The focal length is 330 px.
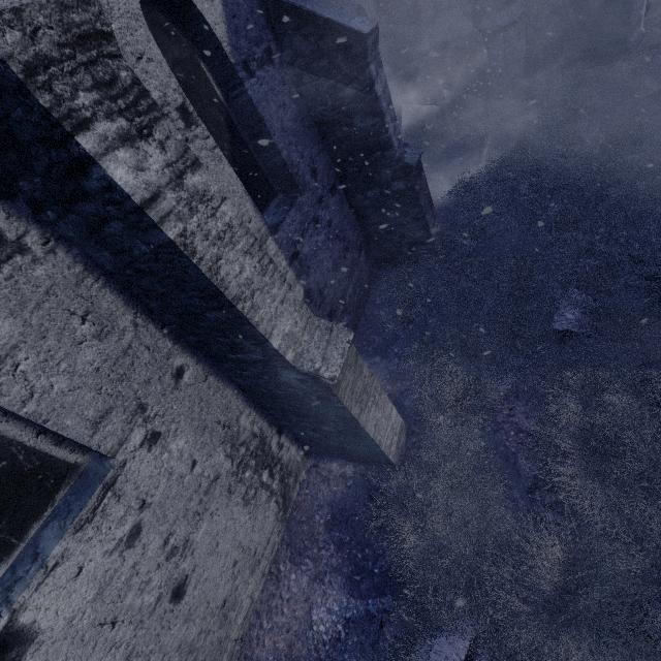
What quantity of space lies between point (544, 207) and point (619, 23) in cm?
749

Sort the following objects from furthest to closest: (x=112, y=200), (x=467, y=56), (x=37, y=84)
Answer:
(x=467, y=56) → (x=112, y=200) → (x=37, y=84)

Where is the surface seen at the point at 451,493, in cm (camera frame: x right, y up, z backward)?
(134, -180, -365)

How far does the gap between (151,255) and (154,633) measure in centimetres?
338

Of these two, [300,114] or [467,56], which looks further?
[467,56]

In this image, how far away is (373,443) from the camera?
391 centimetres

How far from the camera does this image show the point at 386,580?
3658mm

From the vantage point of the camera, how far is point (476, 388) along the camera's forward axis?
4395 millimetres

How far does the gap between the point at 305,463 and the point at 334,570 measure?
4.66ft

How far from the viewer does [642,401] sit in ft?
11.2

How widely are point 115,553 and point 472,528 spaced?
10.8 ft

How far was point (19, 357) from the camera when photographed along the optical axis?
2.30m

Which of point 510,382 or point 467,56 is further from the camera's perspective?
point 467,56

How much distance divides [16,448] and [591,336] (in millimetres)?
6017

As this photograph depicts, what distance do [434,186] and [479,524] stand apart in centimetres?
828

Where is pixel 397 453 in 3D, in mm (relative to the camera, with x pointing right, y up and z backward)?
(872, -1615, -4324)

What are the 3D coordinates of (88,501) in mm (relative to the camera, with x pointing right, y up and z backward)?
(-1919, -1355, -2619)

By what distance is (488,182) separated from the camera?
25.5 ft

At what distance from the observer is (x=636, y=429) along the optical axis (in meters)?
3.36

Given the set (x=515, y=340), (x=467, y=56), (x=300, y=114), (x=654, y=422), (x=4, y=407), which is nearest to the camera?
(x=4, y=407)

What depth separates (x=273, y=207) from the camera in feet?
16.8

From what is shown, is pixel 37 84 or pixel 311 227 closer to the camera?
pixel 37 84

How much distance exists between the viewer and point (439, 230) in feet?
22.3
